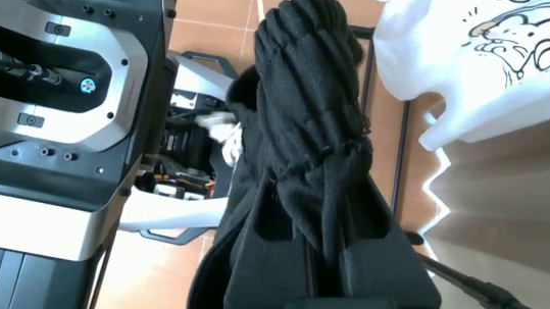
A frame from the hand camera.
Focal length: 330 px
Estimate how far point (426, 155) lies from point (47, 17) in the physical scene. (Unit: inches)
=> Close to 45 in.
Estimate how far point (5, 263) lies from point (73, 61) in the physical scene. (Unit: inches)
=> Close to 9 in.
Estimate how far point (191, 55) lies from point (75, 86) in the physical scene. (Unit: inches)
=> Close to 28 in.
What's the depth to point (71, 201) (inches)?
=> It's 14 in away.
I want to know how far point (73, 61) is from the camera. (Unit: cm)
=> It's 38 cm away.
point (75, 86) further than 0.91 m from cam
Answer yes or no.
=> No.
